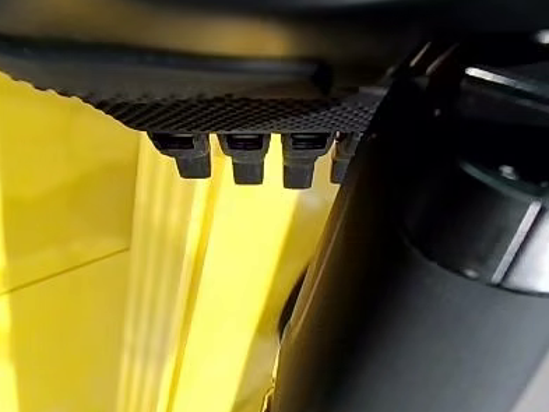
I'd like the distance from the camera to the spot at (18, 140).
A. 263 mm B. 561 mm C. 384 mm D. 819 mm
B
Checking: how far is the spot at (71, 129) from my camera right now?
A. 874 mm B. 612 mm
B
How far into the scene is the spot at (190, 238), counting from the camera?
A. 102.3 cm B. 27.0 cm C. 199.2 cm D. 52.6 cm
B
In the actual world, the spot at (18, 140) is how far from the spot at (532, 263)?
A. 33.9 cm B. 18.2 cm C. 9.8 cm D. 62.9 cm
D
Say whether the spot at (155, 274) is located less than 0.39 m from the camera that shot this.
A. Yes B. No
A
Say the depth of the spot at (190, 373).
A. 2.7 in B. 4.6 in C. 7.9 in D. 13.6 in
D
